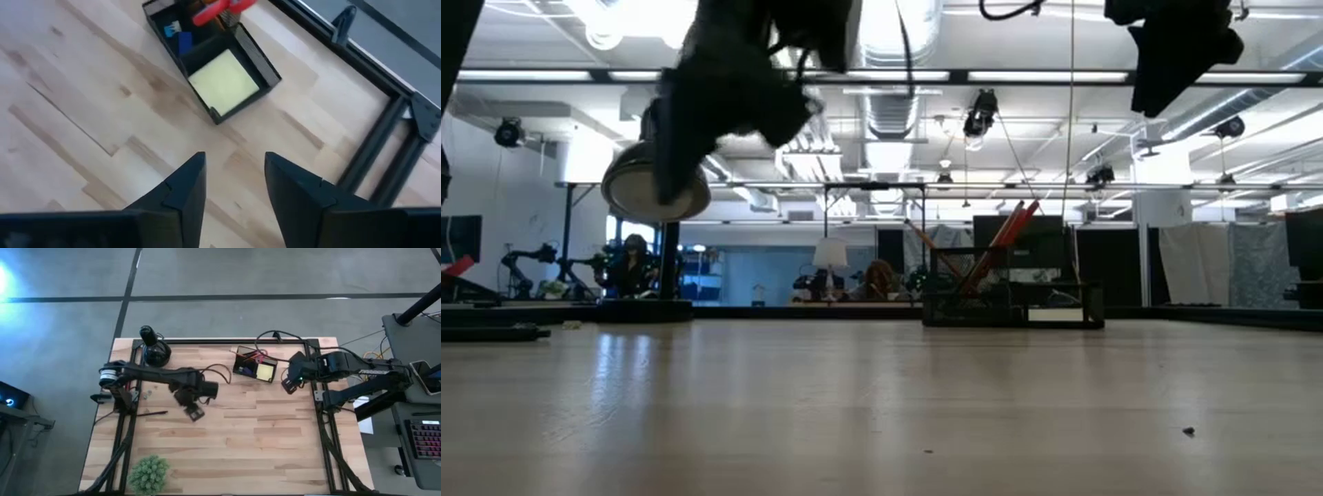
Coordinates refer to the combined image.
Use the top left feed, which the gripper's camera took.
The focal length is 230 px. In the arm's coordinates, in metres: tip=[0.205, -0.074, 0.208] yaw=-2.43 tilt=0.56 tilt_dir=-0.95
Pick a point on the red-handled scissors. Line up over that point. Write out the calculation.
Red-handled scissors: pixel (220, 10)
Where the gripper would land: (218, 165)
Gap right in the picture: about -0.007 m
Gap up in the picture: about 0.146 m
Picture right, in the arm's axes = (cos(yaw), sin(yaw)) = (cos(-2.43), sin(-2.43)) = (-0.757, -0.653)
Picture up, in the arm's axes = (-sin(yaw), cos(yaw)) = (0.653, -0.757)
Move = gap right * picture right + gap up * picture up = -0.007 * (-0.757, -0.653) + 0.146 * (0.653, -0.757) = (0.101, -0.106) m
Target = tip + move = (0.205, -0.074) + (0.101, -0.106) = (0.306, -0.180) m
Distance to move = sqrt(0.101^2 + (-0.106)^2) = 0.146 m
Lined up to begin with (within 0.02 m)? 0.146 >= 0.02, so no
